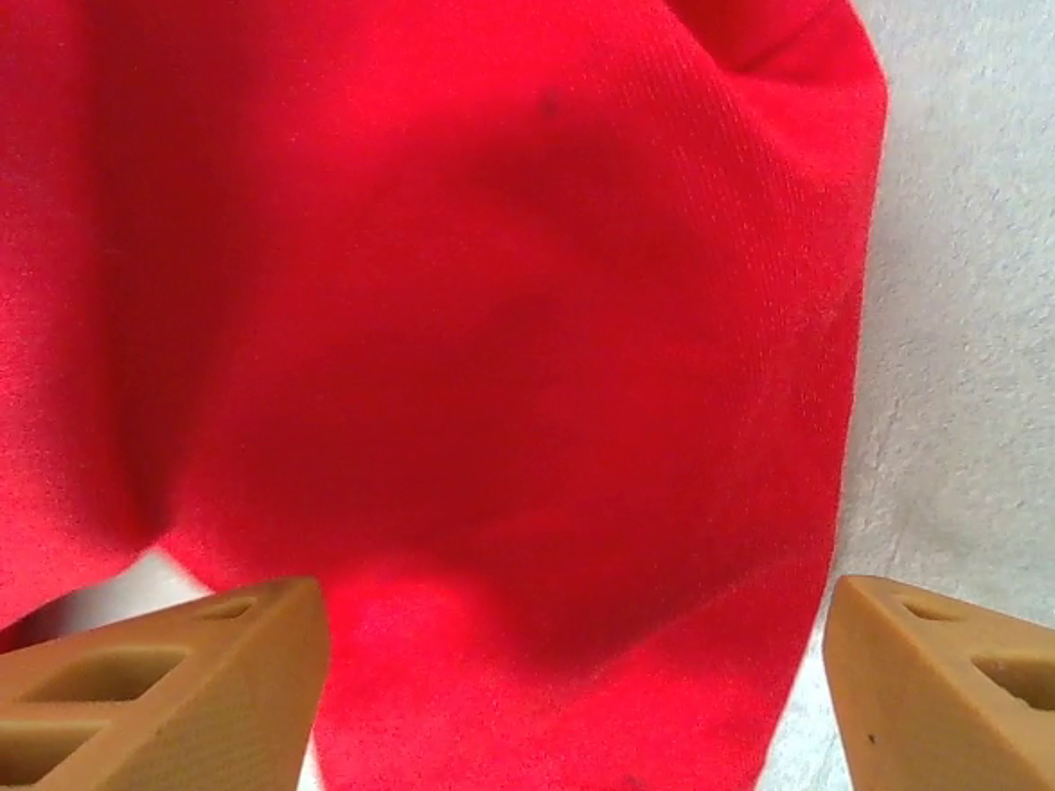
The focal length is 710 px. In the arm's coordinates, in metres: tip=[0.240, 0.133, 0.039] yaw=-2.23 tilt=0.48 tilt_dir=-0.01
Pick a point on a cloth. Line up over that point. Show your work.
Cloth: at (434, 252)
Where the gripper would land: (617, 552)
Error right in the image ~ -0.030 m
Error up in the image ~ 0.048 m
Image right, in the arm's axes = (cos(yaw), sin(yaw)) = (cos(-2.23), sin(-2.23)) = (-0.612, -0.790)
Image up, in the arm's axes = (-sin(yaw), cos(yaw)) = (0.790, -0.612)
Move = error right * image right + error up * image up = -0.030 * (-0.612, -0.790) + 0.048 * (0.790, -0.612) = (0.056, -0.006) m
Goal = tip + move = (0.240, 0.133) + (0.056, -0.006) = (0.296, 0.127) m
Length of the move = sqrt(0.056**2 + (-0.006)**2) = 0.056 m
Lined up to begin with (within 0.02 m)? 0.056 >= 0.02, so no
